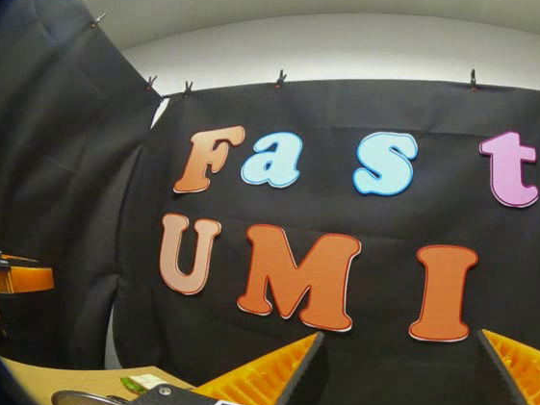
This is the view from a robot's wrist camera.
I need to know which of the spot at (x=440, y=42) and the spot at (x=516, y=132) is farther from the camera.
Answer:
The spot at (x=440, y=42).
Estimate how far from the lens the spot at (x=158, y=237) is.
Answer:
Roughly 110.0 cm.
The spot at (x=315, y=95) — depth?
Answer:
Roughly 105.5 cm.
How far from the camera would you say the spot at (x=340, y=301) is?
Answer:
Roughly 71.8 cm.
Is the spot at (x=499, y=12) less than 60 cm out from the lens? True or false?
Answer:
False.
